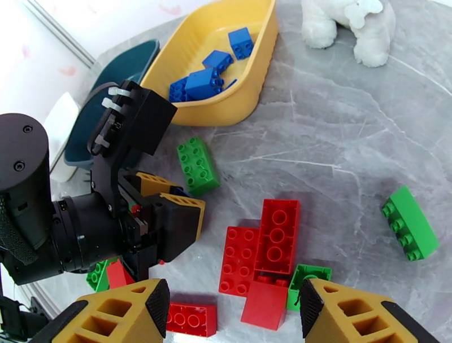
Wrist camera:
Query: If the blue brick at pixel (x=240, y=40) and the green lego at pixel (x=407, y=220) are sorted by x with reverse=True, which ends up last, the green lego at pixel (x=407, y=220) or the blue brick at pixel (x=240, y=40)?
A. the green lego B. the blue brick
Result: B.
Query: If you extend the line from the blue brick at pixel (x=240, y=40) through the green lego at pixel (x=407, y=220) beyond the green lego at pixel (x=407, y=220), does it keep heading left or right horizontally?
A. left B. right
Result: B.
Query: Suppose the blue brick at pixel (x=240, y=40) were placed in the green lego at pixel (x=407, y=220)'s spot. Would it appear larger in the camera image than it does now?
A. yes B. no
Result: A.
